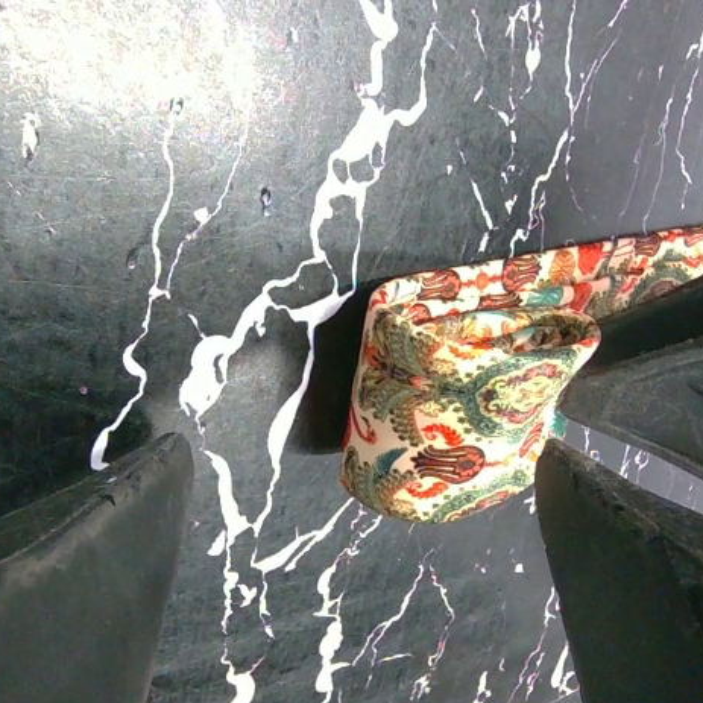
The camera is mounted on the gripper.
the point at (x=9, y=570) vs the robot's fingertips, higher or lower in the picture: Lower.
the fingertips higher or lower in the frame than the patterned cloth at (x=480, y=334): Lower.
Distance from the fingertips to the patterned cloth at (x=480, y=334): 4.3 cm.
